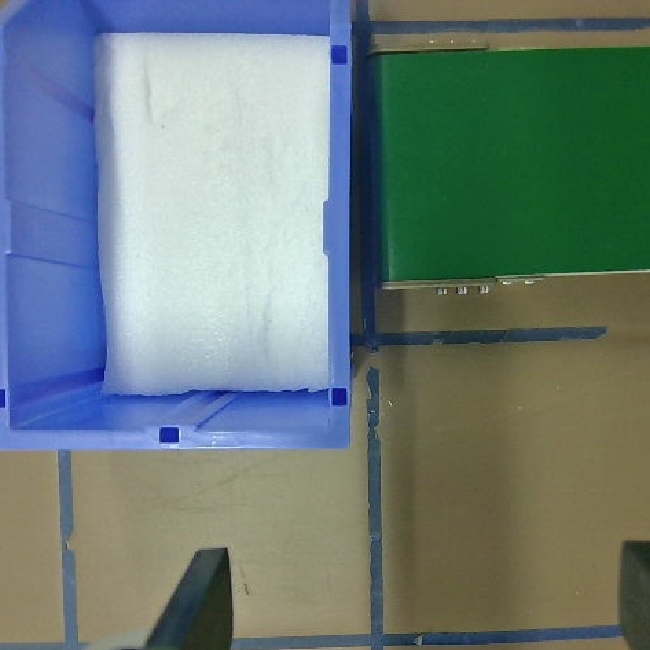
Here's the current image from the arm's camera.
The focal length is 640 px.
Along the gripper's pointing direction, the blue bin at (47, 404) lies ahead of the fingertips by 23.2 centimetres.
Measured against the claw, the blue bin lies left.
